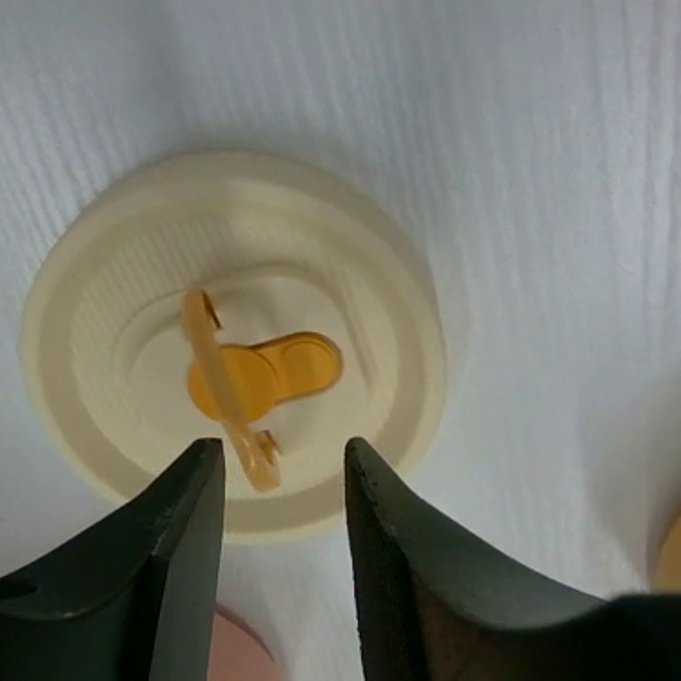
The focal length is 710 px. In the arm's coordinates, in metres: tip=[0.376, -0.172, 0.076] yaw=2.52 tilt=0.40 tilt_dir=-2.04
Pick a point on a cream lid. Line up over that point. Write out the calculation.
Cream lid: pixel (229, 335)
Going straight down, the gripper lands at: (291, 361)
Gap right in the image ≈ -0.016 m
Gap up in the image ≈ 0.007 m
Image right, in the arm's axes = (cos(yaw), sin(yaw)) = (cos(2.52), sin(2.52)) = (-0.813, 0.582)
Image up, in the arm's axes = (-sin(yaw), cos(yaw)) = (-0.582, -0.813)
Move = gap right · image right + gap up · image up = -0.016 · (-0.813, 0.582) + 0.007 · (-0.582, -0.813) = (0.009, -0.015) m
Goal = tip + move = (0.376, -0.172) + (0.009, -0.015) = (0.385, -0.187) m
Length of the move = √(0.009² + (-0.015)²) = 0.017 m
Lined up before the move (within 0.02 m)? 0.017 < 0.02, so yes
